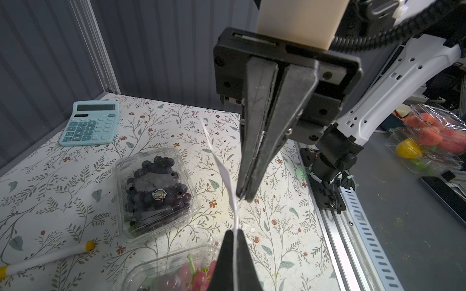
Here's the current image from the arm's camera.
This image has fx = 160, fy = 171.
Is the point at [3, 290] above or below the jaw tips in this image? Below
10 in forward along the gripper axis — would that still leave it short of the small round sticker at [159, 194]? No
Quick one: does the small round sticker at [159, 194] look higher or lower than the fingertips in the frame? Higher
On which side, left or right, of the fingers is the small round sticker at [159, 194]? Left
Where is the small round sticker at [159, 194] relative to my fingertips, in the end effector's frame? Left 5.3 in, down 4.8 in and forward 6.5 in
